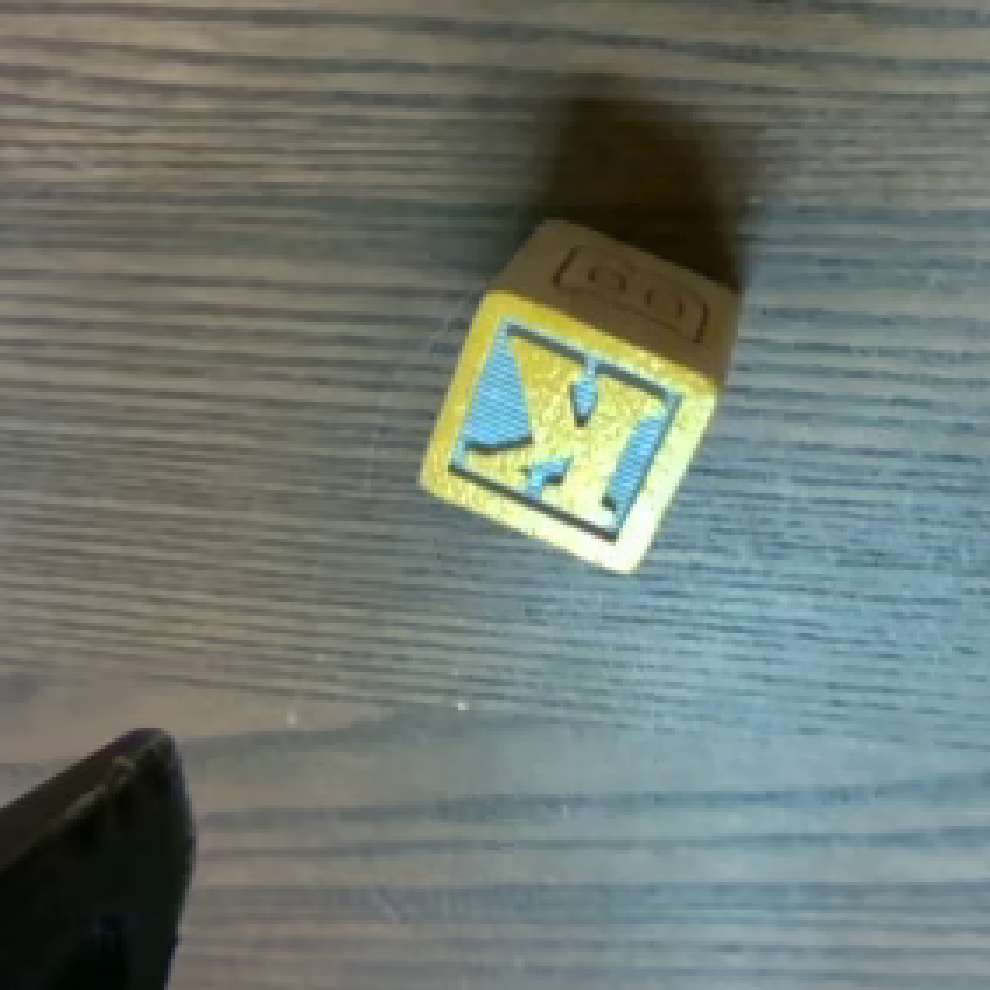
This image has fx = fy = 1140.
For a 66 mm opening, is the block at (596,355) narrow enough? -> Yep
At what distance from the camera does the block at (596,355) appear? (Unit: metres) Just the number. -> 0.130
